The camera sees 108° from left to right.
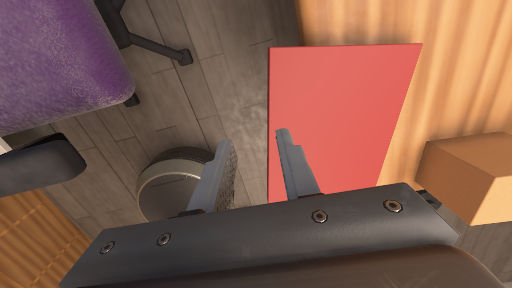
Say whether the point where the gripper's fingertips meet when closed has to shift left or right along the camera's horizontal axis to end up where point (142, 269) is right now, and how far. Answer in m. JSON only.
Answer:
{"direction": "left", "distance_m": 0.032}

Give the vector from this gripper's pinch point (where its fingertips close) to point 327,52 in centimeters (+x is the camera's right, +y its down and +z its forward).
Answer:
(10.2, -13.1, 11.6)

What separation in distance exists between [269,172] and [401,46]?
0.280m

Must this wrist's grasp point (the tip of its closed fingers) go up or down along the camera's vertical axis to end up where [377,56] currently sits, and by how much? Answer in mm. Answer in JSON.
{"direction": "up", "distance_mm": 127}

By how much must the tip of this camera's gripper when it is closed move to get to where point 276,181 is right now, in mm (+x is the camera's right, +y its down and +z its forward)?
(40, 73, 217)

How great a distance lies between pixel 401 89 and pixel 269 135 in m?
0.219

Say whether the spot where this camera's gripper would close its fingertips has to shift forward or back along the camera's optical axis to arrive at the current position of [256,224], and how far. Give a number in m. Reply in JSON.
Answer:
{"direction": "back", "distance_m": 0.094}

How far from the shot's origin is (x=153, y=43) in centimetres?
83.8

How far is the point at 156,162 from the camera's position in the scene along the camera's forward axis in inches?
39.38

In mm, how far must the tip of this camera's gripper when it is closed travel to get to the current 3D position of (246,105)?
934

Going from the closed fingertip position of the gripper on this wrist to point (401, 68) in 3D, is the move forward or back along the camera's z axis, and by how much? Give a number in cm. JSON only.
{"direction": "forward", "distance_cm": 12.9}

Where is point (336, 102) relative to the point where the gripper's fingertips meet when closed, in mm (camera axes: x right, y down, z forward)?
(129, -67, 149)

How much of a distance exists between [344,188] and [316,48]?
27.1cm

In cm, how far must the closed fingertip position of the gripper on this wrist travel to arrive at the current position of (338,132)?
22.5

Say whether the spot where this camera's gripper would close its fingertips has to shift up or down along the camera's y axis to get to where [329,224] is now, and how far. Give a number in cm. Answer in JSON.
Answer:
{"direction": "down", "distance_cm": 2.2}

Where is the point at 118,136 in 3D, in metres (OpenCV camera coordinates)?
(-0.816, -0.045, 1.119)

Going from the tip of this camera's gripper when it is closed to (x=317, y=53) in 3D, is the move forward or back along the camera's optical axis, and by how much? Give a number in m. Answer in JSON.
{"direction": "forward", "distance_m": 0.116}

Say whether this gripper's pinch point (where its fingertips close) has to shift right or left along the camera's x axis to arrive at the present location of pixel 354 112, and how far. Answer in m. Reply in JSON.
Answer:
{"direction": "right", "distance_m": 0.162}

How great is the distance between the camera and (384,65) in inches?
10.99

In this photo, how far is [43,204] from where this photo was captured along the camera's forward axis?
50.12 inches
